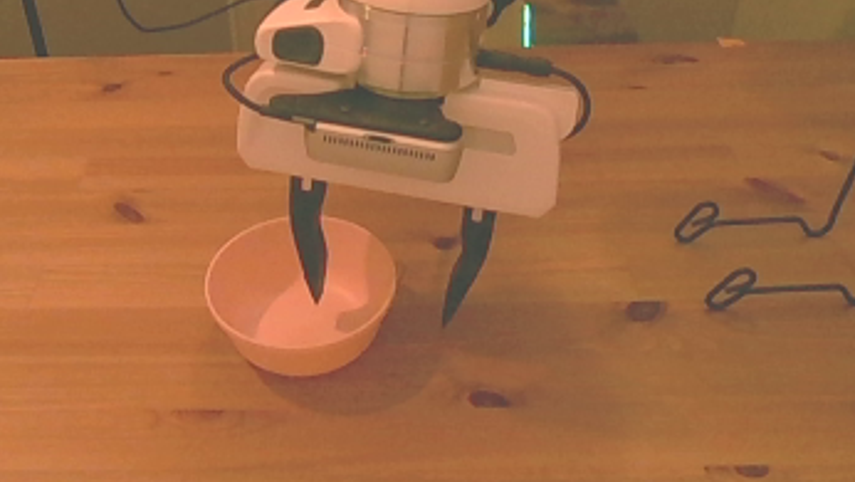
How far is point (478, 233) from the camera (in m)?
0.60
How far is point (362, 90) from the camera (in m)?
0.57
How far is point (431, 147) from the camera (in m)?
0.58
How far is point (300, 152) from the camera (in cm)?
60.7
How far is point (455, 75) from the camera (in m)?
0.55
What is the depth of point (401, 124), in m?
0.58
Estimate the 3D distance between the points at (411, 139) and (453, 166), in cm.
3.0
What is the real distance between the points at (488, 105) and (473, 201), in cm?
6.8
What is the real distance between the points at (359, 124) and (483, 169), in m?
0.08
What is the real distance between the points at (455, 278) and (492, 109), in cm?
12.2
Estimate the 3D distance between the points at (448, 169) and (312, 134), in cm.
8.5
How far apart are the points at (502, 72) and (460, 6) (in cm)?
5.8
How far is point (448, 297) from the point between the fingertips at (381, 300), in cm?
5.0
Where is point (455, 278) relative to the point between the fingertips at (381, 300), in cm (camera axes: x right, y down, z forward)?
4.5, -2.0, -3.5
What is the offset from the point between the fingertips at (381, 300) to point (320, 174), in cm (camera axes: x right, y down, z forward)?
-4.1, -8.6, -3.8
